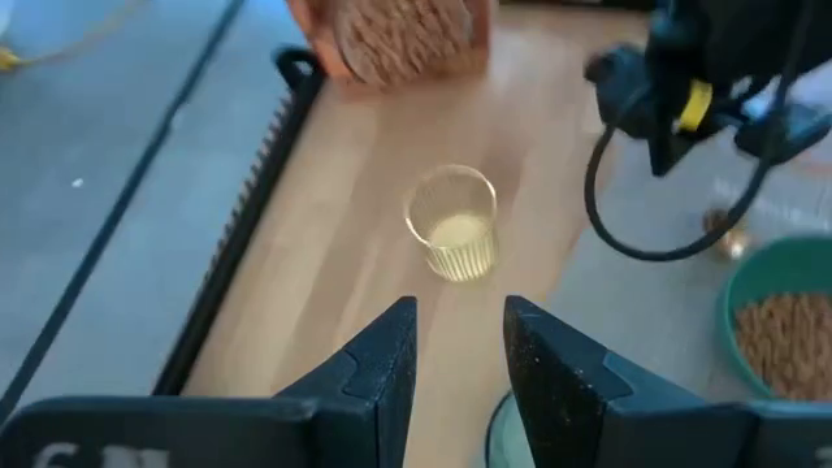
side offset from the gripper to the teal bowl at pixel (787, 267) (cm; positive means left) = -30
the teal bowl approach-axis distance ahead of gripper (cm) = 23
depth at the small ribbed cup (cm) = 44
